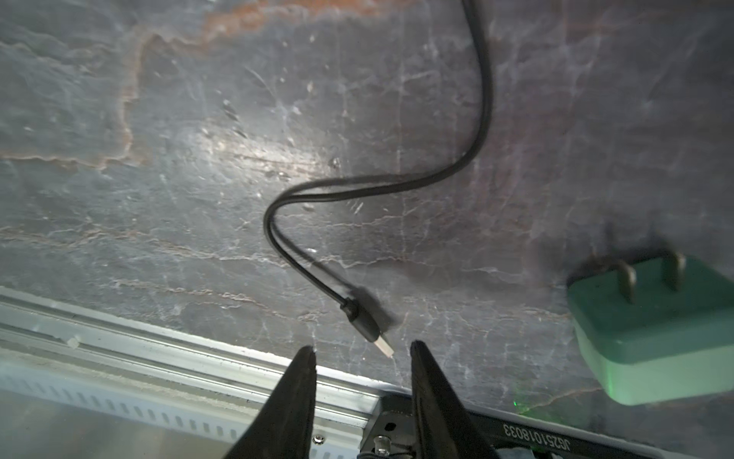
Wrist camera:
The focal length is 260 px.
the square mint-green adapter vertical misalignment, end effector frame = 2.3cm up
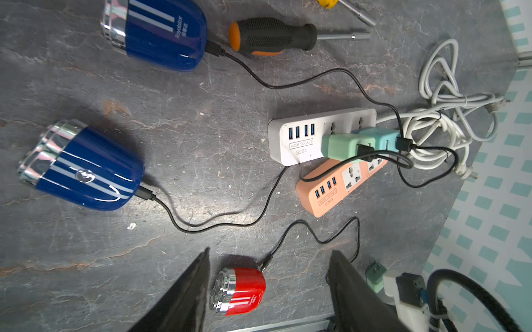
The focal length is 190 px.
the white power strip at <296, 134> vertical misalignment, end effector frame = 1.7cm up
